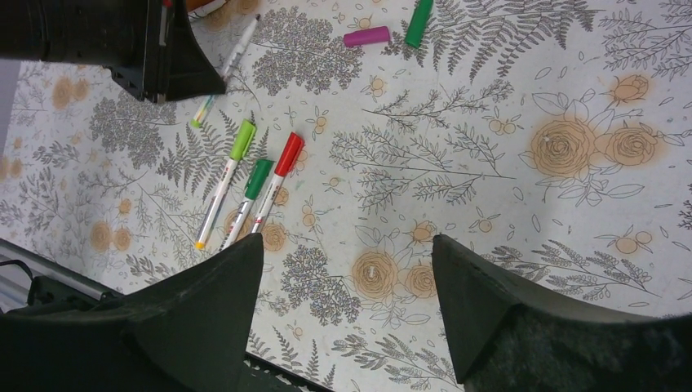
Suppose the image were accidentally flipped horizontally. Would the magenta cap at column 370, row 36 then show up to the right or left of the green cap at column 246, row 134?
left
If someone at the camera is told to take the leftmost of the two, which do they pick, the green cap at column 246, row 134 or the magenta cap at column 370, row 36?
the green cap
